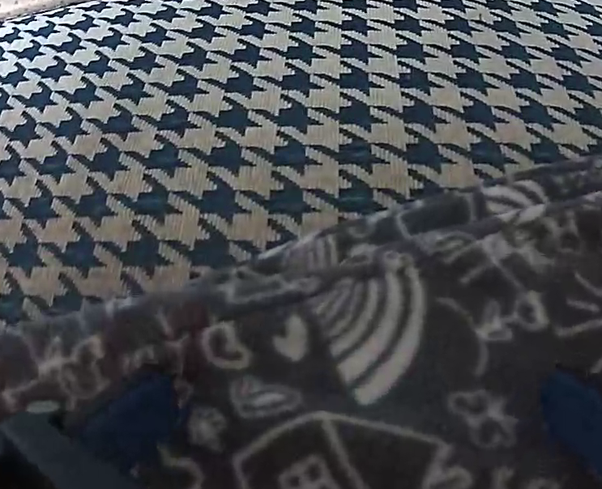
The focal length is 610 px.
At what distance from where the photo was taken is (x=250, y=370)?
151 millimetres

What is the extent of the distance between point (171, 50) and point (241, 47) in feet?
0.11

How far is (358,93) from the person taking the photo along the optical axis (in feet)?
0.80

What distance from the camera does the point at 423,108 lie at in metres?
0.23

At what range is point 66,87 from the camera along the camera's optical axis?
265 mm

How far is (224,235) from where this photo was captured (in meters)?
0.20

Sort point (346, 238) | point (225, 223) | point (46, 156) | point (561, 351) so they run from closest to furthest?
point (561, 351)
point (346, 238)
point (225, 223)
point (46, 156)

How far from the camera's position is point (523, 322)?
14.4 cm

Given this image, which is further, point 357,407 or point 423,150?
point 423,150

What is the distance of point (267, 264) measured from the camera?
175 millimetres

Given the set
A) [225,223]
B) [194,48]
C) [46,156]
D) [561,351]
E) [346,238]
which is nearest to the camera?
[561,351]

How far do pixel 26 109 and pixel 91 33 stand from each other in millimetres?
63

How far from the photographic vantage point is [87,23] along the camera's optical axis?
0.991 ft

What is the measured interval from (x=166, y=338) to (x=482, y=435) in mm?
83

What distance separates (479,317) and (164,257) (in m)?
0.11

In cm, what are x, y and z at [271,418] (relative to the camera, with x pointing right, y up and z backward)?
(-0.8, -4.2, -14.2)

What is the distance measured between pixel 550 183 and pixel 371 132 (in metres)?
0.07

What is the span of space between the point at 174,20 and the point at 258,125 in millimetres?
101

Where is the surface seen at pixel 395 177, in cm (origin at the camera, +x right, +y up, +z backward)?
(3.4, 2.4, -21.4)

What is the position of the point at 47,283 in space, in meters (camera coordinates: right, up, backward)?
(-0.090, -0.014, -0.200)

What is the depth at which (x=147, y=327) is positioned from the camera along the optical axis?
0.16m

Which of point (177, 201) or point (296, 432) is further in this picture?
point (177, 201)

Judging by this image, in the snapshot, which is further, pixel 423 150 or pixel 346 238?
pixel 423 150
